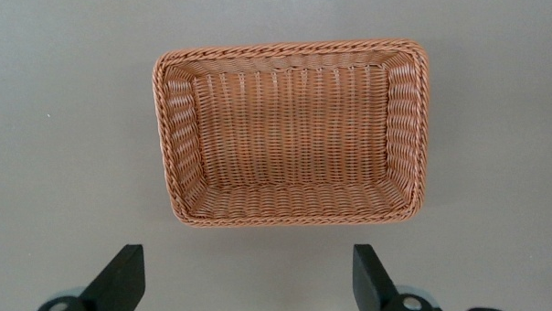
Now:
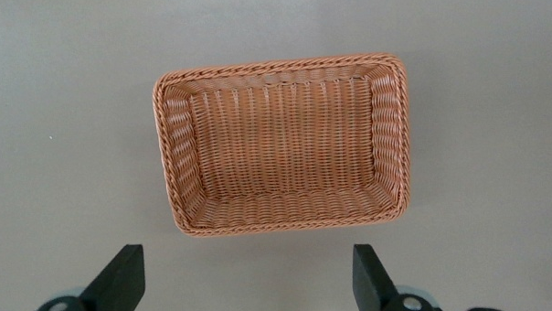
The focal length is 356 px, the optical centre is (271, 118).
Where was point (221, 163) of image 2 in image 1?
[224, 150]
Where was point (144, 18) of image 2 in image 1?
out of view
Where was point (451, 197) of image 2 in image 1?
[468, 198]
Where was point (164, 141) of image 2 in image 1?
[163, 125]
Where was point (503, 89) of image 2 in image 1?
[535, 84]
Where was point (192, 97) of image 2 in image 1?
[195, 79]
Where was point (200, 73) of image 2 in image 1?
[204, 53]
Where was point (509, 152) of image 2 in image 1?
[536, 153]
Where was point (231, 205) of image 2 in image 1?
[233, 195]
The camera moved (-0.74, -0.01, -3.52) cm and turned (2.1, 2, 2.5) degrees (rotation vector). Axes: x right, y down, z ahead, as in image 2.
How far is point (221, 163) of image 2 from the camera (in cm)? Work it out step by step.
Match in image 1: (224, 150)
Lens distortion: small
Corrected for the turn = (224, 150) rotated by (-2.1, -2, -2.5) degrees = (213, 166)
Shift in x = 213 − 221 = -8 px, too small to triangulate
Estimated depth ≈ 55.3 cm
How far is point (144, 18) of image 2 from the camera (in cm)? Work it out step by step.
Match in image 1: out of view, so can't triangulate
Estimated depth ≈ 51.9 cm
